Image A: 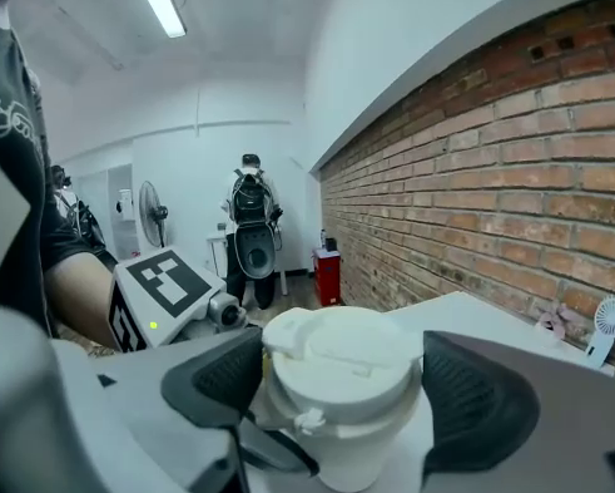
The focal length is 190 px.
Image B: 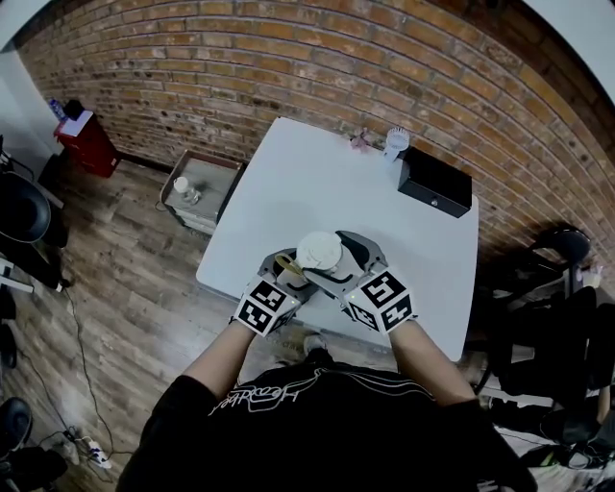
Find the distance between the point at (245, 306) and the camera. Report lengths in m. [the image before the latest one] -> 1.99
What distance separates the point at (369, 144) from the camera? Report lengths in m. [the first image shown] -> 0.95
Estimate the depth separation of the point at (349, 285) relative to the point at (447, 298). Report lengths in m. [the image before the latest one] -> 1.13
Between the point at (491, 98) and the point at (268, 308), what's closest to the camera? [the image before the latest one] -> point at (491, 98)
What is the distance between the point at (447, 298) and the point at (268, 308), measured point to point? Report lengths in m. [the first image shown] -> 1.75
